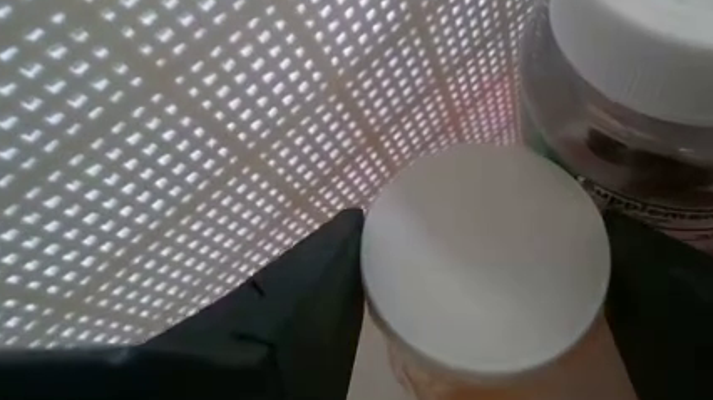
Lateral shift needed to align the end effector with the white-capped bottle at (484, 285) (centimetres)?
0.2 cm left.
